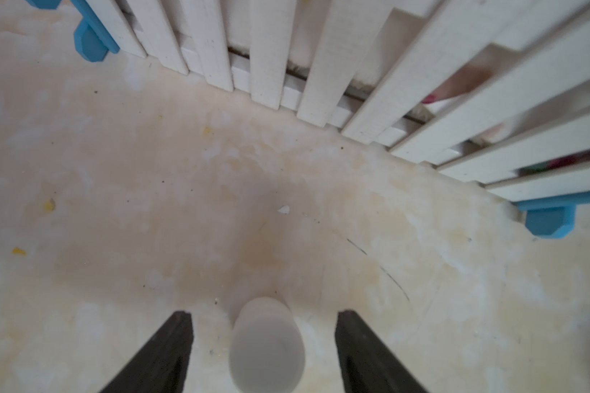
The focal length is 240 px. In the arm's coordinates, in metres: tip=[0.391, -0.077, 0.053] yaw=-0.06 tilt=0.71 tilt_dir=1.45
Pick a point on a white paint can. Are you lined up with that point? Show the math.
White paint can: at (265, 352)
Going straight down, the gripper lands at: (260, 316)
Offset right in the picture ≈ 0.002 m
Offset up in the picture ≈ -0.014 m
Picture right, in the arm's axes = (cos(yaw), sin(yaw)) = (cos(-0.06), sin(-0.06)) = (0.998, -0.060)
Picture up, in the arm's axes = (-sin(yaw), cos(yaw)) = (0.060, 0.998)
Move = offset right × picture right + offset up × picture up = 0.002 × (0.998, -0.060) + (-0.014) × (0.060, 0.998) = (0.001, -0.014) m
Target = tip + move = (0.391, -0.077) + (0.001, -0.014) = (0.392, -0.091) m
Distance to move = √(0.001² + (-0.014)²) = 0.014 m
Lined up (within 0.02 m)? 0.014 < 0.02, so yes
